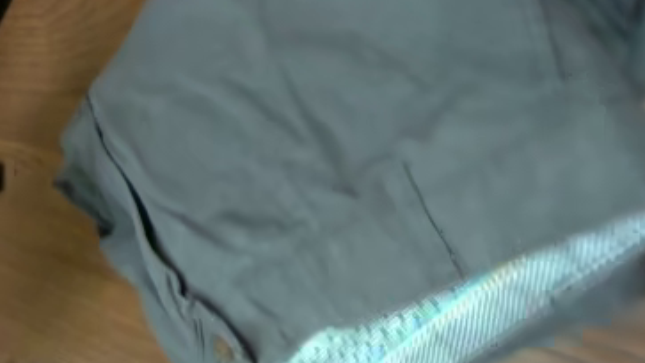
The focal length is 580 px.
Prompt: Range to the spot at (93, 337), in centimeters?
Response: 38.7 cm or so.

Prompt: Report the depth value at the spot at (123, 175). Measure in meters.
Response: Estimated at 0.341 m.

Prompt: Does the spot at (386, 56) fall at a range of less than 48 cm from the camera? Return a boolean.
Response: true

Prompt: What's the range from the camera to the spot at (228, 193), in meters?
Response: I'd estimate 0.302 m.

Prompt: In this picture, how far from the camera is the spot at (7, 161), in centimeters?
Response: 45.0 cm from the camera.

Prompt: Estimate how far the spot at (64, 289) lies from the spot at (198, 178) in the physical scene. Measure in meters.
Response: I'd say 0.167 m.

